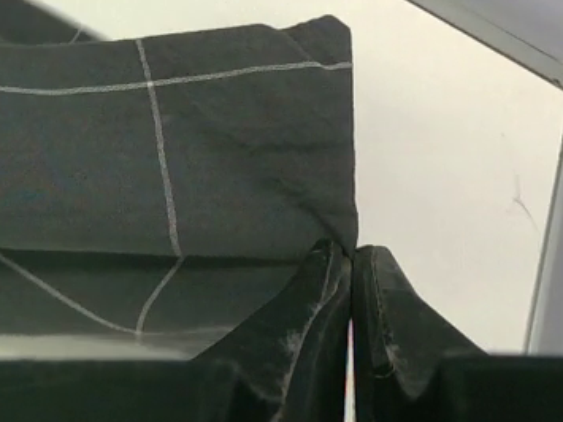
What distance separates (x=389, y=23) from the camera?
48.4cm

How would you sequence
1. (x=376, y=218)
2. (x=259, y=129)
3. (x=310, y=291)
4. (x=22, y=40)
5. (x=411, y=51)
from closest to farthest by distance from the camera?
1. (x=310, y=291)
2. (x=259, y=129)
3. (x=22, y=40)
4. (x=376, y=218)
5. (x=411, y=51)

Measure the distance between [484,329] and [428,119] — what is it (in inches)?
6.68

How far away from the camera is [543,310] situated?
50.3 cm

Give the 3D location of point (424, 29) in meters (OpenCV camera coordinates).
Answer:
(0.117, -0.149, 0.495)

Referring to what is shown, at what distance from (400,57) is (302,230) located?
36.5 centimetres

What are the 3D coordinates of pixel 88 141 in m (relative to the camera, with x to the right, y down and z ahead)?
(-0.049, -0.018, 0.167)

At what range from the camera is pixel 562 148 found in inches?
21.22

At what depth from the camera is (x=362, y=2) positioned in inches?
18.88

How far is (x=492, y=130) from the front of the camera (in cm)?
50.2

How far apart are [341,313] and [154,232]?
0.074 metres

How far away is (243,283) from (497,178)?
389 millimetres

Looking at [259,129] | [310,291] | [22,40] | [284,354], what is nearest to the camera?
[284,354]

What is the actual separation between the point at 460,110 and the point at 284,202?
1.245 feet

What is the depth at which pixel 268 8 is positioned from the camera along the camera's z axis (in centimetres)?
45.2

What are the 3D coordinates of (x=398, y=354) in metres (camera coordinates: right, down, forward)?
(0.015, 0.018, 0.078)

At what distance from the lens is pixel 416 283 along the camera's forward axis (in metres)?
0.459

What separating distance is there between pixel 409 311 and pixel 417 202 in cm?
38.5

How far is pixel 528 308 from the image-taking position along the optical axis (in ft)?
1.603

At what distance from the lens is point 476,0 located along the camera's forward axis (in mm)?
524

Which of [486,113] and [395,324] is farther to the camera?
[486,113]

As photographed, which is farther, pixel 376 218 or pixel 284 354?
pixel 376 218

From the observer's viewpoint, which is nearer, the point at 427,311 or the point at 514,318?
the point at 427,311
